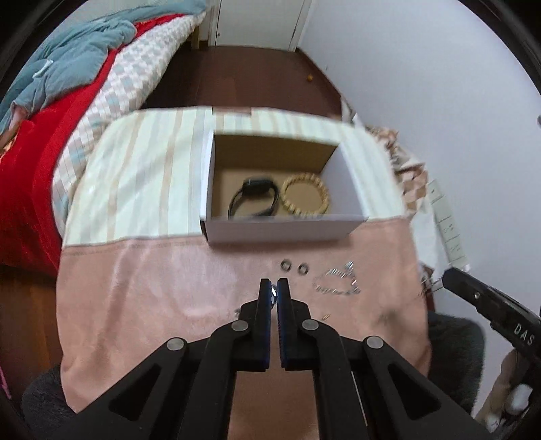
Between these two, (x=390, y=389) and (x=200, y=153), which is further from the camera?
(x=200, y=153)

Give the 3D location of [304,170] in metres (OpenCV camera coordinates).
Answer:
(0.050, -0.092, 0.310)

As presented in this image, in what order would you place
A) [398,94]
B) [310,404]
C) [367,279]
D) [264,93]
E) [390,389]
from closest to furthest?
[390,389] → [310,404] → [367,279] → [398,94] → [264,93]

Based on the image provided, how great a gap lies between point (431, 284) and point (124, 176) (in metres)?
0.949

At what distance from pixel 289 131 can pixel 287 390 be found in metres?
0.404

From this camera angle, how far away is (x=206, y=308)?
0.692ft

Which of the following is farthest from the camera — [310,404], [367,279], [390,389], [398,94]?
[398,94]

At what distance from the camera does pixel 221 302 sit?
21.7 cm

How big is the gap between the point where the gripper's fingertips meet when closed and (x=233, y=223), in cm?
8.2

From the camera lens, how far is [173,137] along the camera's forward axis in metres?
0.286

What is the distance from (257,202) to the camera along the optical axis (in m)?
0.275

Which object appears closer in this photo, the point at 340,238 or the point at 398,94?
the point at 340,238

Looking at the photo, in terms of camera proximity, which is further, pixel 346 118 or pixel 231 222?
pixel 346 118

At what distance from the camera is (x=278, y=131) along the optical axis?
34.3 centimetres

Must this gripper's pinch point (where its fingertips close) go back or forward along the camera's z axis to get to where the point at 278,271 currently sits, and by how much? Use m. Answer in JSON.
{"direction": "forward", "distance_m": 0.116}

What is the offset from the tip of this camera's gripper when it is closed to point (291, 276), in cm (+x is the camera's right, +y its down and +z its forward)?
(2.3, 2.2, 11.6)

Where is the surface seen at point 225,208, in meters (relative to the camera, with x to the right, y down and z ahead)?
(-0.060, -0.027, 0.262)

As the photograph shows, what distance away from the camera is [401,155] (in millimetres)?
711

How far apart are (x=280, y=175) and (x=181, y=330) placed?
248 millimetres

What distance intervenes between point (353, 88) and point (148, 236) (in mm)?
1447

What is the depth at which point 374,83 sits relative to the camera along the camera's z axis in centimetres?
87.9

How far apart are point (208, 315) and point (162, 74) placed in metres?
0.695

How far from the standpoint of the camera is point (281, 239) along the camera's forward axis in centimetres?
25.3

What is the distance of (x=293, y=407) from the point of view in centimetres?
18.0

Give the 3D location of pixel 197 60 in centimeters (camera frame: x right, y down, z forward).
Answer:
(-62.7, -141.6, 121.8)

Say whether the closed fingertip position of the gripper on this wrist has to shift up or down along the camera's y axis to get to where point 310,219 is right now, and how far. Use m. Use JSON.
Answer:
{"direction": "up", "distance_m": 0.044}

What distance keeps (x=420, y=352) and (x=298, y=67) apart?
2.071 metres
